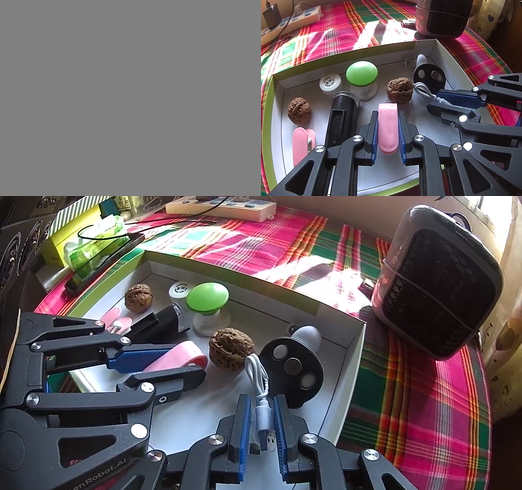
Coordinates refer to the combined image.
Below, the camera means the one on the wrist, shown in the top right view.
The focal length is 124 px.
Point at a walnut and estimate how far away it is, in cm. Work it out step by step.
Position in the image: (399, 89)
Endpoints: (386, 90), (413, 90)
Size in the image = 413 − 386 = 27 px
True size ≈ 2.8 cm
Distance from the camera = focal length × true size ÷ size in the image = 124 × 2.8 ÷ 27 = 12.9 cm
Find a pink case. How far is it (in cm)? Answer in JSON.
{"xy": [388, 127], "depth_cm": 9.9}
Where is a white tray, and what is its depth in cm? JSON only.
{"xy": [428, 47], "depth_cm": 17.4}
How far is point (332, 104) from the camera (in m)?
0.115
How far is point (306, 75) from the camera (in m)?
0.133
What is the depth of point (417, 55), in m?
0.180
